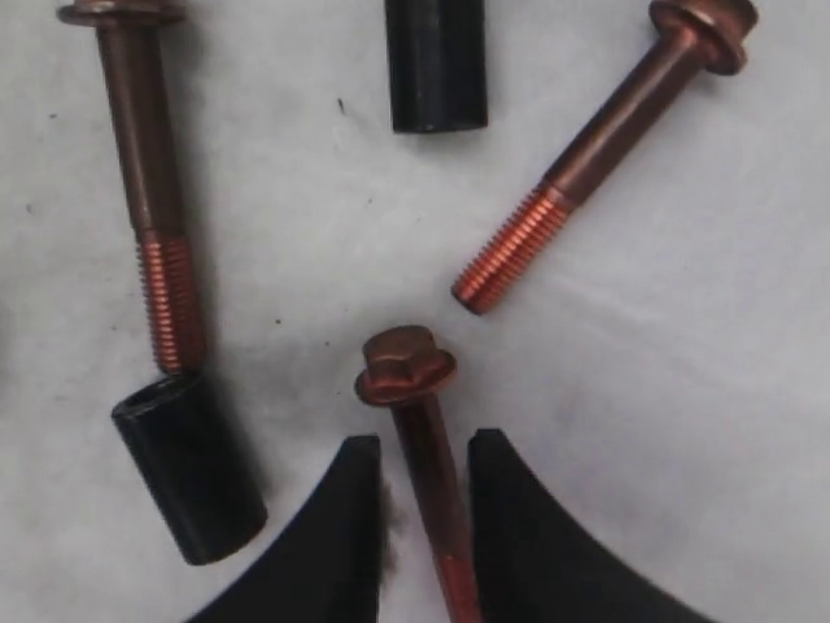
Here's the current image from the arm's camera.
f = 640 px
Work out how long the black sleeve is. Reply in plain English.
The real-world length of the black sleeve comes to approximately 1.5 inches.
